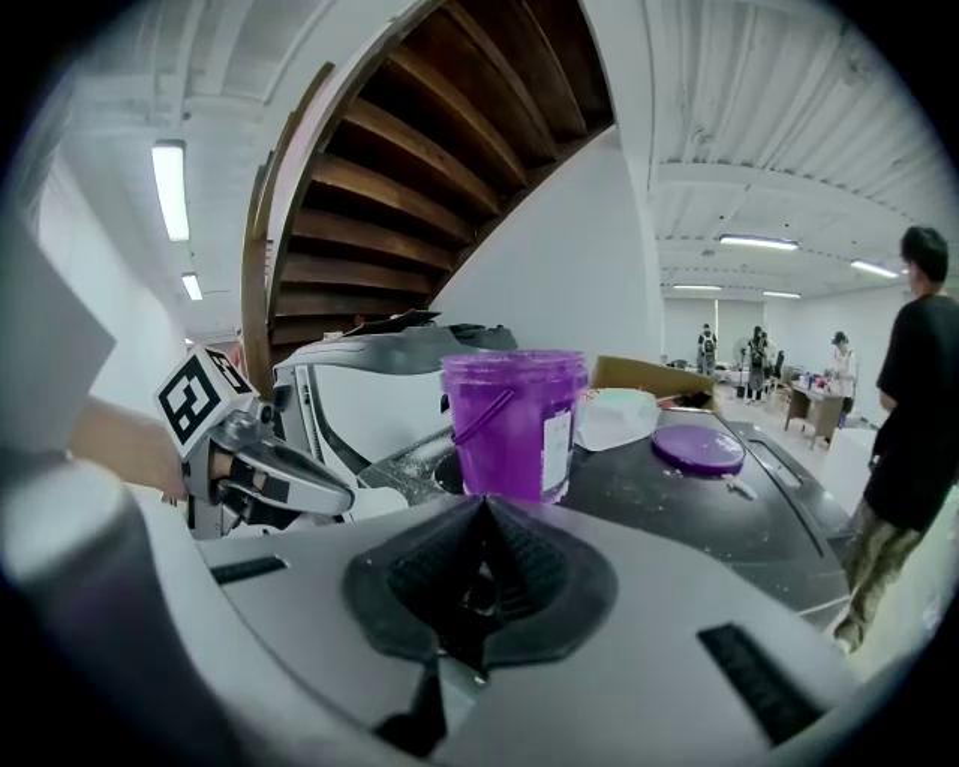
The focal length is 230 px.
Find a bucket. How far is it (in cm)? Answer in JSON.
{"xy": [514, 403], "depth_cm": 19.3}
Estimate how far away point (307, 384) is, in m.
0.551
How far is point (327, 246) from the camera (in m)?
0.965
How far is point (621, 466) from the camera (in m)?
0.291
